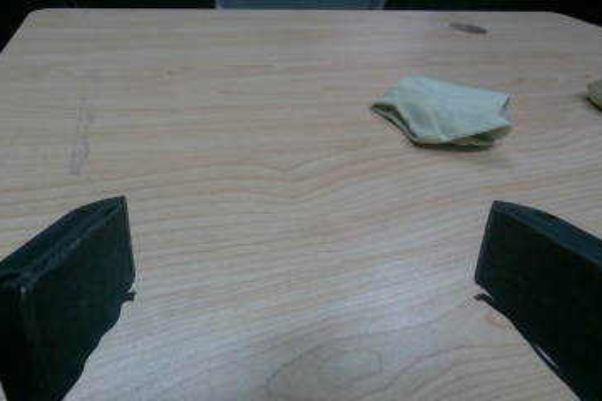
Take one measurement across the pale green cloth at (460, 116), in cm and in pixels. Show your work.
True span ≈ 9.2 cm
Endpoints: (376, 102), (511, 125)
Span in the image = √((511 - 376)² + (125 - 102)²) = 137 px
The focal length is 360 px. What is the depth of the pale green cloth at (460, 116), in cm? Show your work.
Distance from the camera = focal length × true span / span in the image = 360 × 9.2 / 137 = 24.2 cm
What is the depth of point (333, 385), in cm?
12.8
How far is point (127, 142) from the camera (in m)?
0.233
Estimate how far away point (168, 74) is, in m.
0.318
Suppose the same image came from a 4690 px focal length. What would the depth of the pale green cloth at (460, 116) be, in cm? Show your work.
Distance from the camera = focal length × true span / span in the image = 4690 × 9.2 / 137 = 314.9 cm
